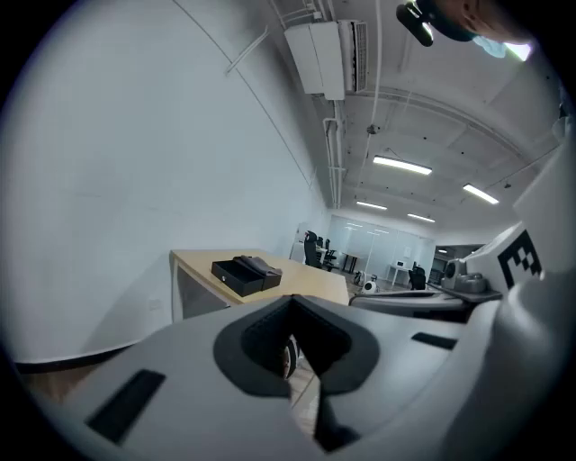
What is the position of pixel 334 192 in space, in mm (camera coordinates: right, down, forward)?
(1339, -1131, 3793)

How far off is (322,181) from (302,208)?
142.7cm

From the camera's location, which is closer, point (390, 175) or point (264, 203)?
point (264, 203)

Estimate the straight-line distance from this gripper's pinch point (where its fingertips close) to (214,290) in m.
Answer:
0.517

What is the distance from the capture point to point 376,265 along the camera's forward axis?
156.38 inches

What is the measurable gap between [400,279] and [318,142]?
4.833m

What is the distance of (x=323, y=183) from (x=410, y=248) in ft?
12.211

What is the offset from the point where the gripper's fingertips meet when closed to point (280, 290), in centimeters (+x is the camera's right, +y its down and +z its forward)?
(-4.8, 23.0, 50.1)

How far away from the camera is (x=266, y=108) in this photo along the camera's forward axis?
1.046 metres

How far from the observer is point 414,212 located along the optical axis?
372.1cm

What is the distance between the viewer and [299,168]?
2031mm

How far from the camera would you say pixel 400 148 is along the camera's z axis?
2.042 m

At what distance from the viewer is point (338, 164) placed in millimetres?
2478

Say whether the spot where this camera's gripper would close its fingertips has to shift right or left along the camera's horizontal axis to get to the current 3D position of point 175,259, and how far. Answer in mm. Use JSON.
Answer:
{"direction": "left", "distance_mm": 652}

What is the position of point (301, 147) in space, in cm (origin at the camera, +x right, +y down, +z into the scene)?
(21.0, -132.7, 195.1)

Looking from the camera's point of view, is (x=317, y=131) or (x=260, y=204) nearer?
(x=260, y=204)

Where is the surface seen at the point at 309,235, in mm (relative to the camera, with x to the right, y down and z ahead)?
(292, 68, 1923)

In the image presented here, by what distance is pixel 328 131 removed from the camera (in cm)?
173.6

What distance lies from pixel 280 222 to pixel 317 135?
78.41 inches

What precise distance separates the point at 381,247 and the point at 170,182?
511.6 cm

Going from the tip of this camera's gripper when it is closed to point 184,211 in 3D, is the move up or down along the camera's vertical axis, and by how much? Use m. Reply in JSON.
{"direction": "up", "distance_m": 0.171}

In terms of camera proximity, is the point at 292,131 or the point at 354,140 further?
the point at 354,140

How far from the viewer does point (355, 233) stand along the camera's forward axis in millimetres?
4299

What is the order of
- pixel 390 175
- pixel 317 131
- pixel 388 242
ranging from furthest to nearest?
1. pixel 388 242
2. pixel 390 175
3. pixel 317 131

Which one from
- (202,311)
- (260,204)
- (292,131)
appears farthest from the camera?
(292,131)

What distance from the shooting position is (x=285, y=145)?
5.033 ft

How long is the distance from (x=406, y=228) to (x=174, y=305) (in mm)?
5746
